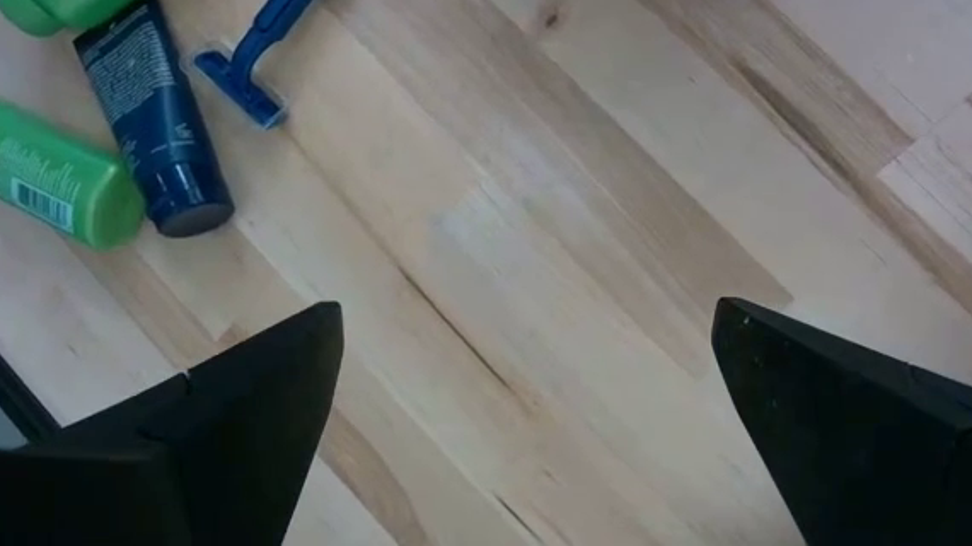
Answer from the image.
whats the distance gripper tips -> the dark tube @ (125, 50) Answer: 21.1 centimeters
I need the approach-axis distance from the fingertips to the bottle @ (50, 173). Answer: 11.3 centimeters
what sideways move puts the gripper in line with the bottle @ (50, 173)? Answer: left by 18.1 centimeters
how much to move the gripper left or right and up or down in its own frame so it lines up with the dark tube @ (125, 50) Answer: left by 15.5 centimeters; up by 4.8 centimeters
